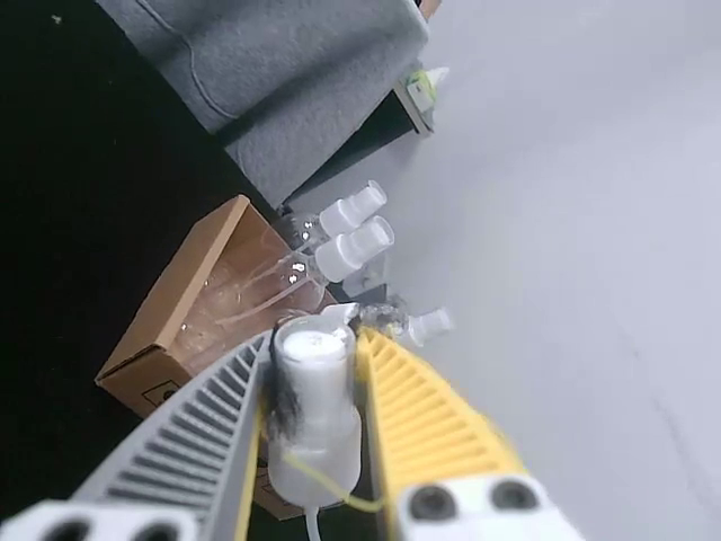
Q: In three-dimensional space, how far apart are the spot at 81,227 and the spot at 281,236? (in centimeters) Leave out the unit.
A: 12.0
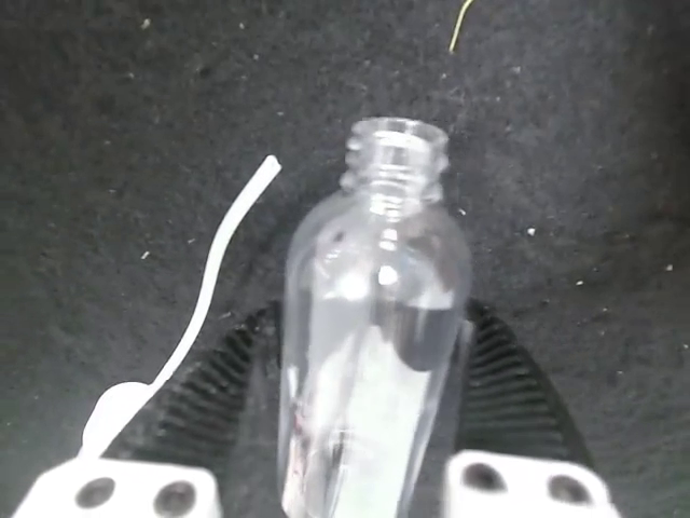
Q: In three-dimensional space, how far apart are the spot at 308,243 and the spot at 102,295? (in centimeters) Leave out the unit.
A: 6.7
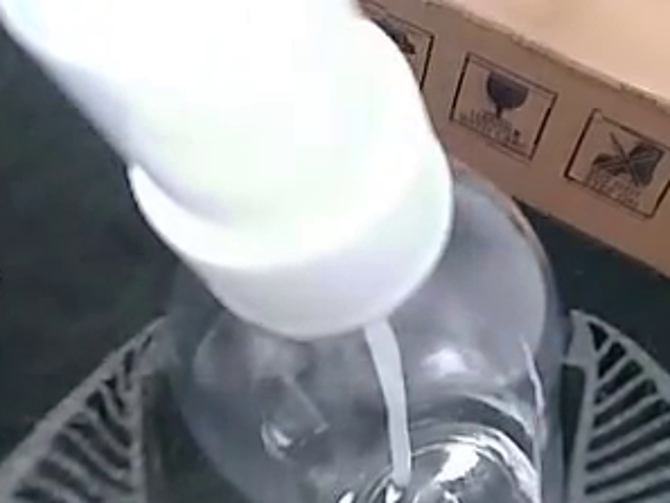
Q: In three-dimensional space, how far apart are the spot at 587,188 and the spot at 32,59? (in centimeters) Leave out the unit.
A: 14.2
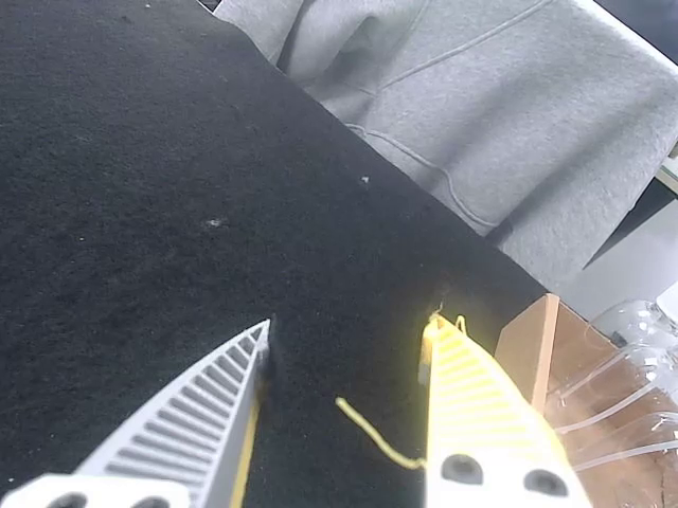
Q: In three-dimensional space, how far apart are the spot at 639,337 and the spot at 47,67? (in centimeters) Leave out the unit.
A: 38.6
